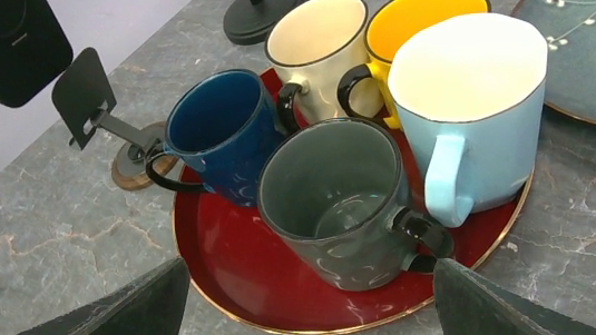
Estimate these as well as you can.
- Suppose the phone stand seen at (x=84, y=97) gets nudged to the right in the picture; would it end up more centred?
A. no
B. yes
- B.
- To centre the phone stand seen at (x=84, y=97) in the next shot, should the wrist yaw left or right?
A. left
B. right
- A.
- Were the blue mug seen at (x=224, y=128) dragged directly toward the gripper, would it drift left or right in this view?
A. right
B. left
- A.
